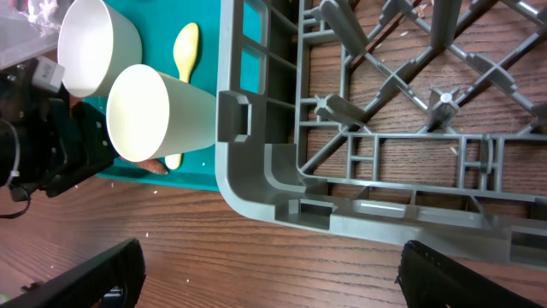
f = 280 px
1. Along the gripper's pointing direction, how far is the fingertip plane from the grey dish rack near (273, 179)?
9.4 centimetres
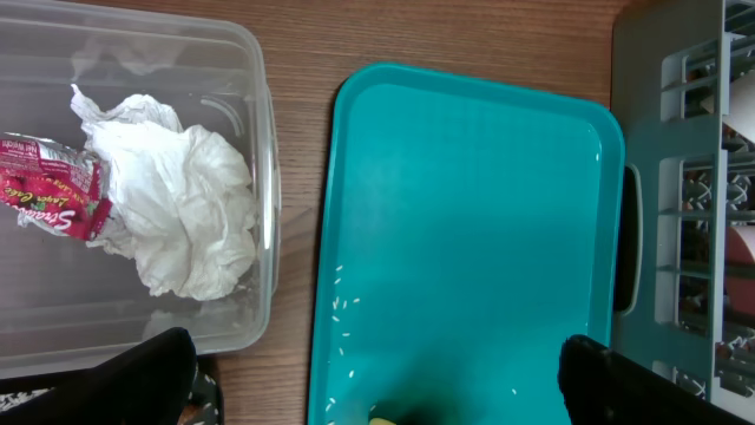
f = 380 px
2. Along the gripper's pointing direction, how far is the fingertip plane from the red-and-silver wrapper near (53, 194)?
16.0 centimetres
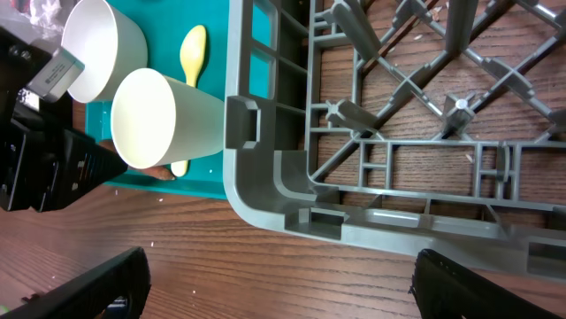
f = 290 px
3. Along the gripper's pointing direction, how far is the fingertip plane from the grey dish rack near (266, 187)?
8.6 centimetres
